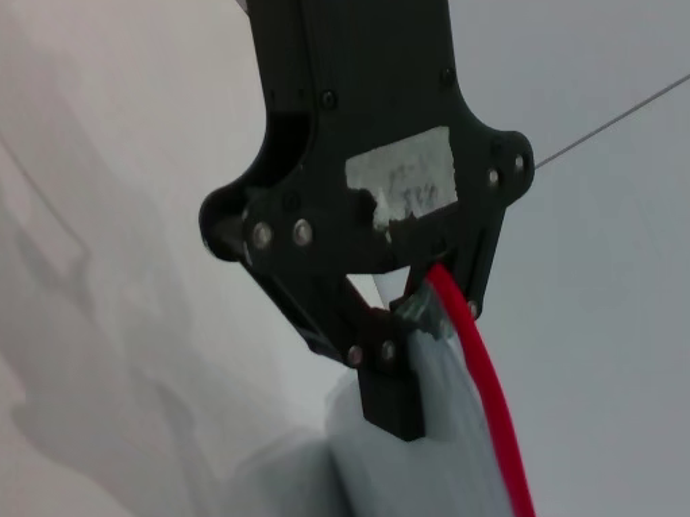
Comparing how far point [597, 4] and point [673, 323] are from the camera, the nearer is point [673, 323].
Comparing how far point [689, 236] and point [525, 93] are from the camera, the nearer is point [689, 236].
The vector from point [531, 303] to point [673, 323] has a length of 0.10 metres.
